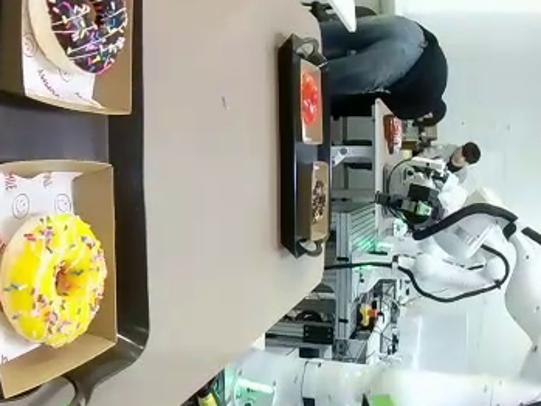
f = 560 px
Could you estimate how much farther the spot at pixel (538, 44) is from the camera than the sprinkled chocolate donut at (87, 10)?
1) 830.1 cm
2) 417.1 cm
3) 295.6 cm
4) 588.4 cm
Answer: 2) 417.1 cm
Camera-to-spot at pixel (258, 127) range?
1) 83.2 cm
2) 40.5 cm
Answer: 1) 83.2 cm
What's the straight distance from the yellow donut at (51, 279) over to the spot at pixel (13, 65)?
1) 14.2 cm
2) 30.2 cm
Answer: 1) 14.2 cm
Assess if the spot at pixel (464, 89) is at a larger distance from the camera than the yellow donut at (51, 279).
1) No
2) Yes
Answer: 2) Yes
What's the camera depth reading for the spot at pixel (265, 175)?
1) 43.8 cm
2) 87.4 cm
Answer: 2) 87.4 cm
Looking at this photo, is the spot at pixel (279, 20) or the spot at pixel (13, 65) farther from where the picture was taken?
1) the spot at pixel (279, 20)
2) the spot at pixel (13, 65)
Answer: 1) the spot at pixel (279, 20)
Please tell me the depth of the spot at pixel (324, 227) as seen from the camera.
1) 111.6 cm
2) 536.9 cm
3) 244.8 cm
4) 1177.6 cm
Answer: 1) 111.6 cm
